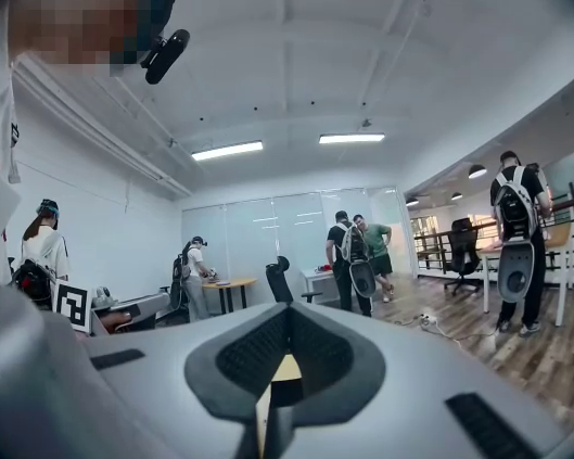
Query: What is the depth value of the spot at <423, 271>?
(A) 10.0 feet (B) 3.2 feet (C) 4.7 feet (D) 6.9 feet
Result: (A) 10.0 feet
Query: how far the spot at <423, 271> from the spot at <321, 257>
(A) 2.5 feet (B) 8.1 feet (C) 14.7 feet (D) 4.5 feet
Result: (B) 8.1 feet
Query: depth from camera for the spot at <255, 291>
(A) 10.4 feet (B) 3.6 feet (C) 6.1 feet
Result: (A) 10.4 feet
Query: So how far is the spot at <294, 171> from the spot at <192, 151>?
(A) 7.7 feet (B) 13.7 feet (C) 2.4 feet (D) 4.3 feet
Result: (A) 7.7 feet
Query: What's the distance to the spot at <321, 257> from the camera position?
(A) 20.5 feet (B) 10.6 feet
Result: (B) 10.6 feet
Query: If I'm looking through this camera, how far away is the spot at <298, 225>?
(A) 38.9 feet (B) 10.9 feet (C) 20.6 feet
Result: (B) 10.9 feet
